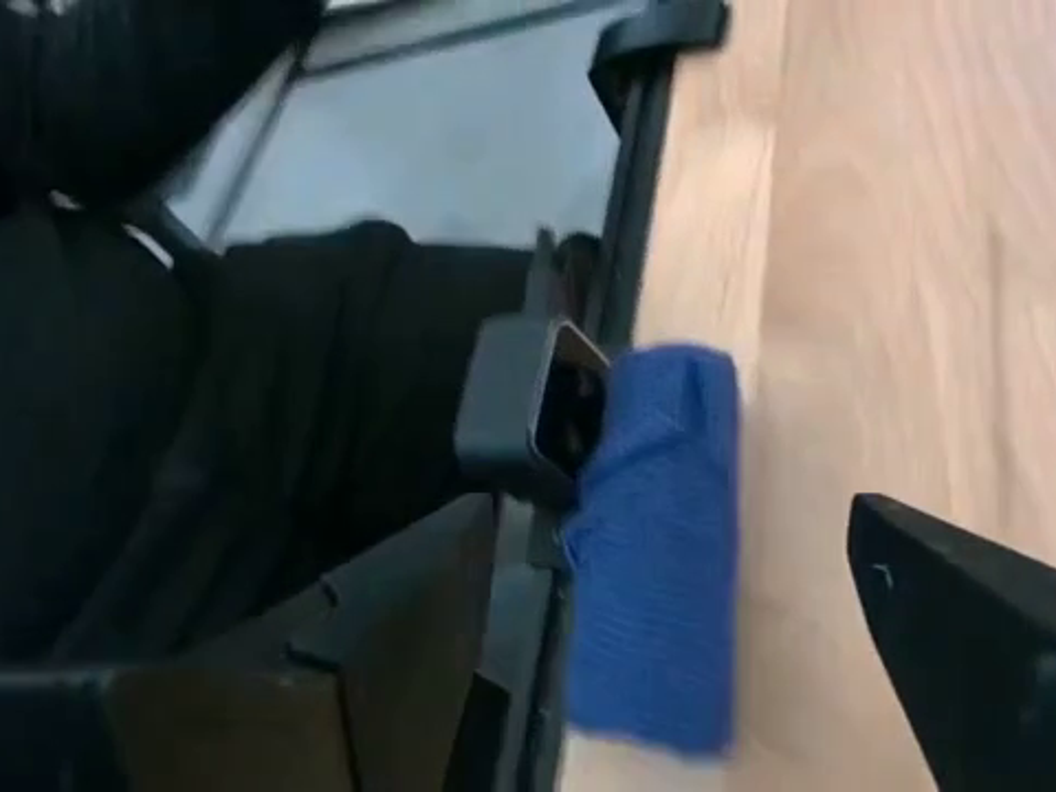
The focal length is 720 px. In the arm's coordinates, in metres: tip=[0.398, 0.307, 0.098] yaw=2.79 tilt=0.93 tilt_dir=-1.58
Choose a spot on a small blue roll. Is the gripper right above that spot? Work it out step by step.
Small blue roll: at (652, 529)
Going straight down, the gripper lands at: (790, 630)
Error right in the image ~ -0.025 m
Error up in the image ~ 0.019 m
Image right, in the arm's axes = (cos(yaw), sin(yaw)) = (cos(2.79), sin(2.79)) = (-0.939, 0.344)
Image up, in the arm's axes = (-sin(yaw), cos(yaw)) = (-0.344, -0.939)
Move = error right * image right + error up * image up = -0.025 * (-0.939, 0.344) + 0.019 * (-0.344, -0.939) = (0.017, -0.026) m
Goal = tip + move = (0.398, 0.307) + (0.017, -0.026) = (0.415, 0.281) m
Distance to move = sqrt(0.017**2 + (-0.026)**2) = 0.031 m
Lined up (within 0.02 m)? 0.031 >= 0.02, so no
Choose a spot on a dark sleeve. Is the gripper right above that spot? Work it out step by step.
Dark sleeve: at (80, 95)
Going straight down, the gripper lands at: (790, 630)
Error right in the image ~ -0.337 m
Error up in the image ~ 0.293 m
Image right, in the arm's axes = (cos(yaw), sin(yaw)) = (cos(2.79), sin(2.79)) = (-0.939, 0.344)
Image up, in the arm's axes = (-sin(yaw), cos(yaw)) = (-0.344, -0.939)
Move = error right * image right + error up * image up = -0.337 * (-0.939, 0.344) + 0.293 * (-0.344, -0.939) = (0.216, -0.391) m
Goal = tip + move = (0.398, 0.307) + (0.216, -0.391) = (0.614, -0.084) m
Distance to move = sqrt(0.216**2 + (-0.391)**2) = 0.447 m
Lined up (within 0.02 m)? 0.447 >= 0.02, so no
